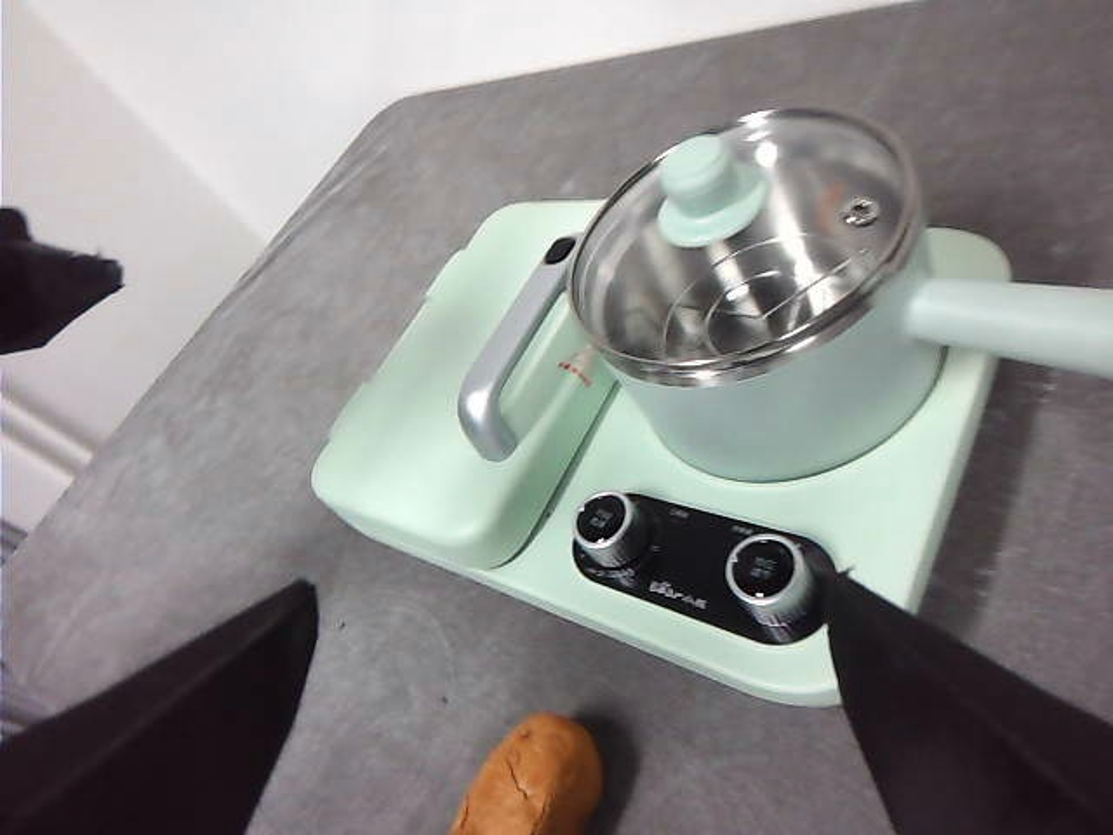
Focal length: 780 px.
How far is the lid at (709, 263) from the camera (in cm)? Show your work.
Physical span ~ 15.0 cm
Edges: (584, 328), (907, 162)
Apparent span = sqrt((907 - 584)**2 + (328 - 162)**2) = 363 px
Distance = focal length * physical span / apparent span = 780 * 15.0 / 363 = 32.2 cm
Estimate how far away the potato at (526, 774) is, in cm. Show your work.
Physical span ~ 5.6 cm
Edges: (479, 774), (600, 774)
Apparent span = 600 - 479 = 121 px
Distance = focal length * physical span / apparent span = 780 * 5.6 / 121 = 36.1 cm
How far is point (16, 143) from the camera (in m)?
1.344
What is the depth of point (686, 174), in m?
0.318
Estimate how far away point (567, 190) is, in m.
0.715
